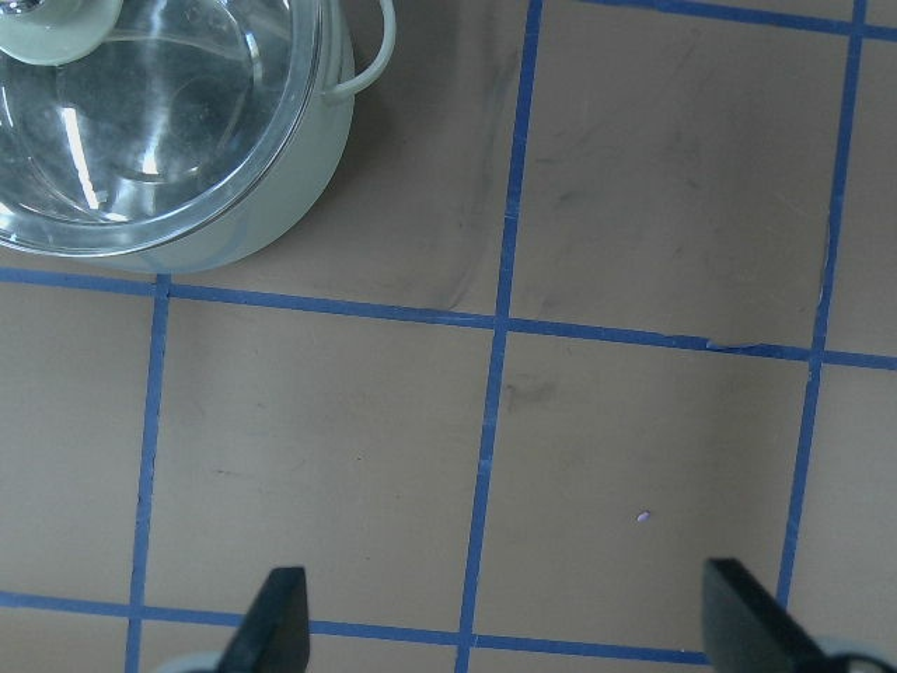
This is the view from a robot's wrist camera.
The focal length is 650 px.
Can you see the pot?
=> Yep
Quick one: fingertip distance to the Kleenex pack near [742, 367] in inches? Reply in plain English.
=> I can't see the Kleenex pack here.
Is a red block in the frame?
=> Nope
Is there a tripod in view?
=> Nope
